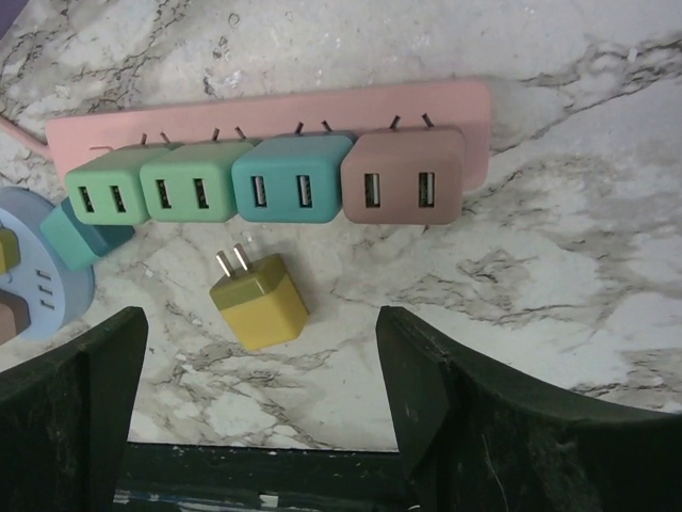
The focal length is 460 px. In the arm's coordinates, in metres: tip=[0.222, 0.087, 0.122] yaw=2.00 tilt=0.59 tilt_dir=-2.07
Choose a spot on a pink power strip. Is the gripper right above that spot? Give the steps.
Pink power strip: pixel (442, 104)
Going straight down, the gripper lands at: (347, 214)
Gap right in the picture ≈ 0.042 m
Gap up in the picture ≈ 0.059 m
Picture right, in the arm's axes = (cos(yaw), sin(yaw)) = (cos(2.00), sin(2.00)) = (-0.416, 0.909)
Picture up, in the arm's axes = (-sin(yaw), cos(yaw)) = (-0.909, -0.416)
Move = gap right × picture right + gap up × picture up = 0.042 × (-0.416, 0.909) + 0.059 × (-0.909, -0.416) = (-0.071, 0.014) m
New position = tip + move = (0.222, 0.087) + (-0.071, 0.014) = (0.151, 0.101) m
Distance to move = √((-0.071)² + 0.014²) = 0.072 m
Lined up (within 0.02 m)? 0.072 ≥ 0.02, so no
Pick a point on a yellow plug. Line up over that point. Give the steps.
Yellow plug: pixel (254, 296)
Going straight down, the gripper lands at: (347, 214)
Gap right in the picture ≈ -0.043 m
Gap up in the picture ≈ -0.044 m
Picture right, in the arm's axes = (cos(yaw), sin(yaw)) = (cos(2.00), sin(2.00)) = (-0.416, 0.909)
Picture up, in the arm's axes = (-sin(yaw), cos(yaw)) = (-0.909, -0.416)
Move = gap right × picture right + gap up × picture up = -0.043 × (-0.416, 0.909) + (-0.044) × (-0.909, -0.416) = (0.058, -0.021) m
New position = tip + move = (0.222, 0.087) + (0.058, -0.021) = (0.280, 0.066) m
Distance to move = √(0.058² + (-0.021)²) = 0.062 m
Already lined up (within 0.02 m)? 0.062 ≥ 0.02, so no
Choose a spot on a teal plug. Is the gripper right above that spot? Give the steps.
Teal plug: pixel (82, 242)
Going straight down, the gripper lands at: (347, 214)
Gap right in the picture ≈ -0.158 m
Gap up in the picture ≈ -0.028 m
Picture right, in the arm's axes = (cos(yaw), sin(yaw)) = (cos(2.00), sin(2.00)) = (-0.416, 0.909)
Picture up, in the arm's axes = (-sin(yaw), cos(yaw)) = (-0.909, -0.416)
Move = gap right × picture right + gap up × picture up = -0.158 × (-0.416, 0.909) + (-0.028) × (-0.909, -0.416) = (0.091, -0.132) m
New position = tip + move = (0.222, 0.087) + (0.091, -0.132) = (0.313, -0.045) m
Distance to move = √(0.091² + (-0.132)²) = 0.160 m
Lined up (within 0.02 m)? 0.160 ≥ 0.02, so no
